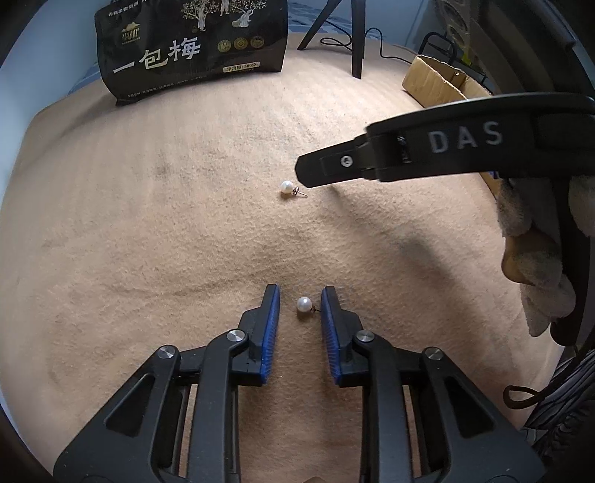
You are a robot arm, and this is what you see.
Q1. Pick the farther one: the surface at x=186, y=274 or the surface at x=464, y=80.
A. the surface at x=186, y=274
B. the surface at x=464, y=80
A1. B

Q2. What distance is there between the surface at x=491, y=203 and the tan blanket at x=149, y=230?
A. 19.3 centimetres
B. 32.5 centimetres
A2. B

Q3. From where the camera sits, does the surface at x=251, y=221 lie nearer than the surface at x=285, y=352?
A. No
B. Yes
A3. A

